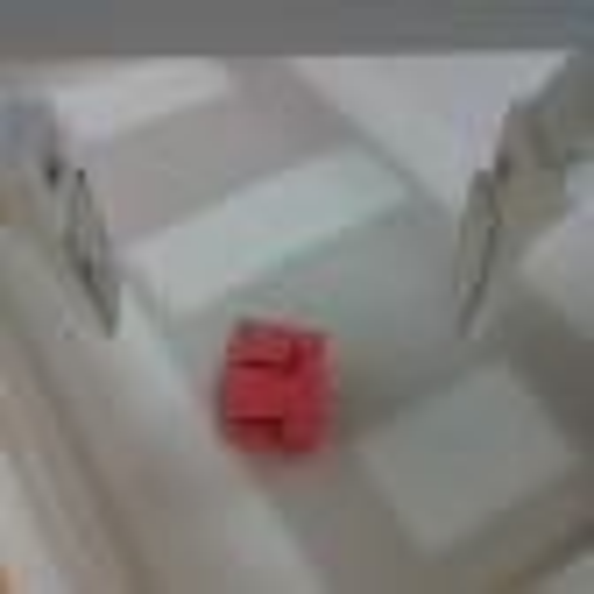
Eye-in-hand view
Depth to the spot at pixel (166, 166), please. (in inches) 14.8 in
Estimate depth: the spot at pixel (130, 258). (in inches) 13.4 in
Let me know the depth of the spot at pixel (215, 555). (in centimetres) 25.8 cm
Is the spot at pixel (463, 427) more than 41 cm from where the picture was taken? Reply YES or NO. NO
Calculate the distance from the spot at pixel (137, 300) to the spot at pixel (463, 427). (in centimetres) 14.8 cm
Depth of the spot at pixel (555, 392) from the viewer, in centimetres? 30.1 cm
